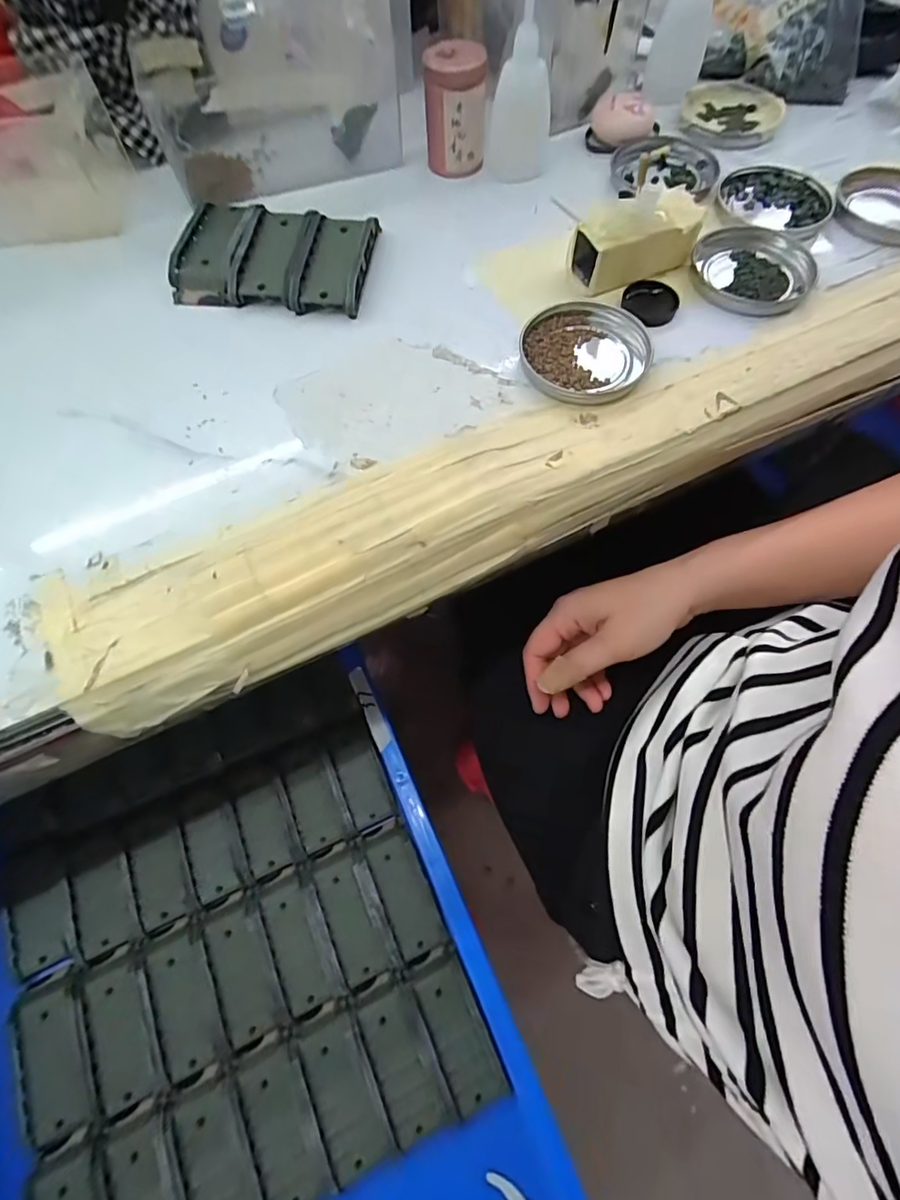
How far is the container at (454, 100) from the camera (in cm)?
38.6
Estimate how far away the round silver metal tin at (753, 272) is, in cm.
34.5
